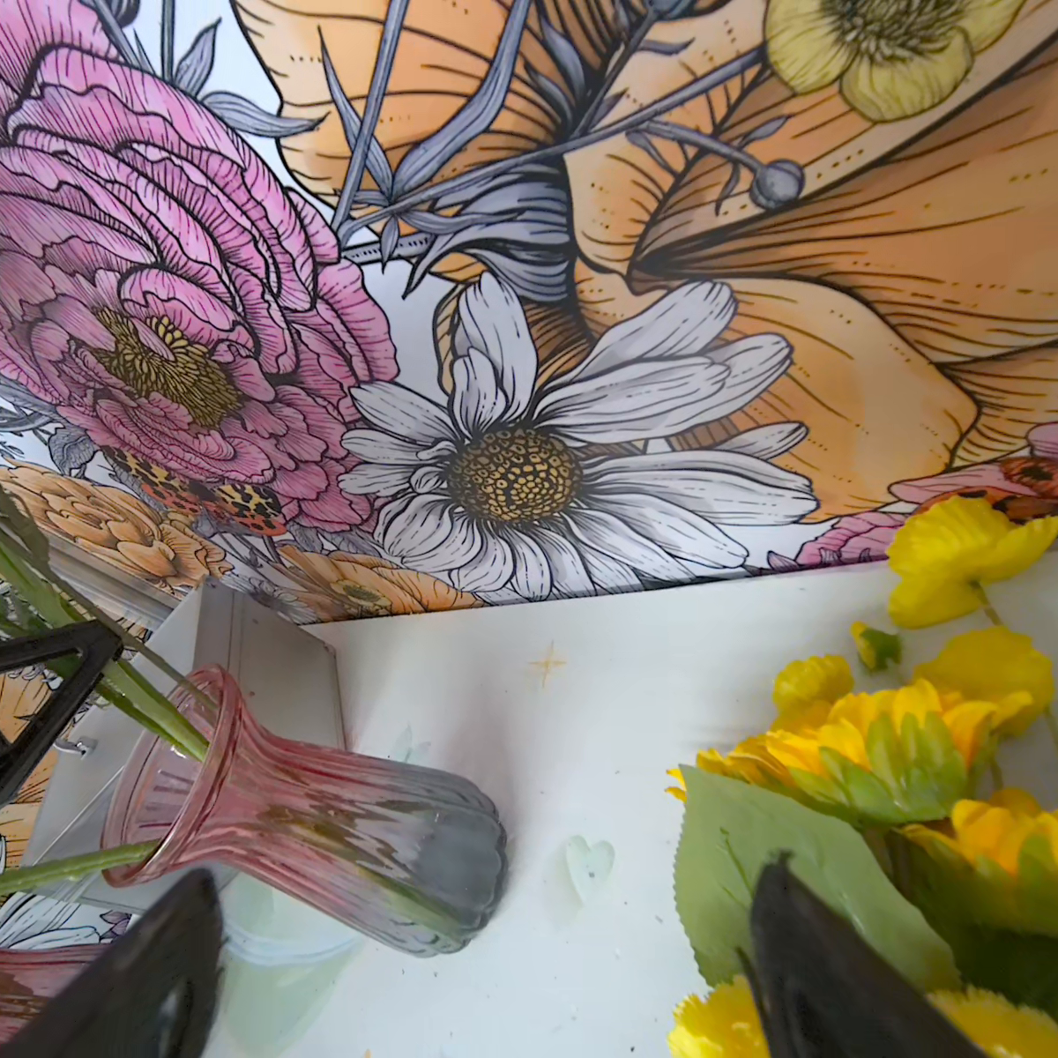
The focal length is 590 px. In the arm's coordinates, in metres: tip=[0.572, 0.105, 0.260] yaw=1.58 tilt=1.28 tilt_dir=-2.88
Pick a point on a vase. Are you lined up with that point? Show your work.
Vase: pixel (377, 839)
Going straight down, the gripper lands at: (886, 1031)
Error right in the image ≈ -0.199 m
Error up in the image ≈ 0.082 m
Image right, in the arm's axes = (cos(yaw), sin(yaw)) = (cos(1.58), sin(1.58)) = (-0.009, 1.000)
Image up, in the arm's axes = (-sin(yaw), cos(yaw)) = (-1.000, -0.009)
Move = error right × image right + error up × image up = -0.199 × (-0.009, 1.000) + 0.082 × (-1.000, -0.009) = (-0.080, -0.200) m
New position = tip + move = (0.572, 0.105) + (-0.080, -0.200) = (0.492, -0.095) m
Length of the move = √((-0.080)² + (-0.200)²) = 0.215 m
Lined up (within 0.02 m)? 0.215 ≥ 0.02, so no
